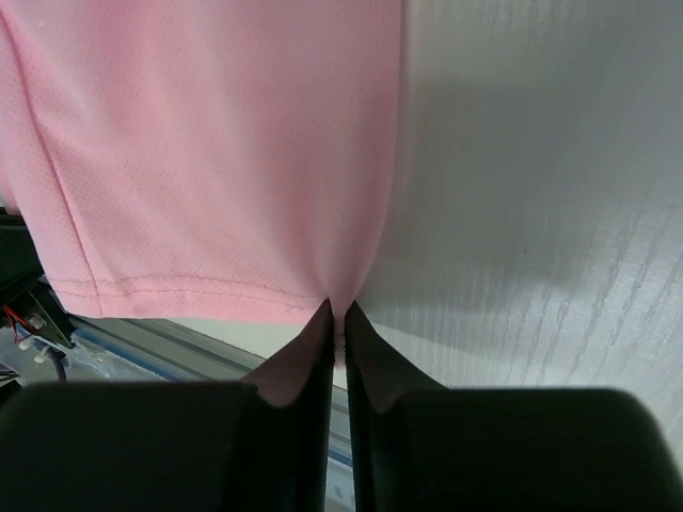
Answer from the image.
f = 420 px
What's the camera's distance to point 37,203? Approx. 157 mm.
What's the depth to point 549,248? Approx. 98 mm.
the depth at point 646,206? Approx. 83 mm.
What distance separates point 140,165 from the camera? Approx. 138 mm.
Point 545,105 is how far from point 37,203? Approx. 174 mm.
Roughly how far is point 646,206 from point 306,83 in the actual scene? Approx. 78 mm.
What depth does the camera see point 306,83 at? Approx. 100 mm.
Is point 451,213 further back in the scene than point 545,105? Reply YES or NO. YES.
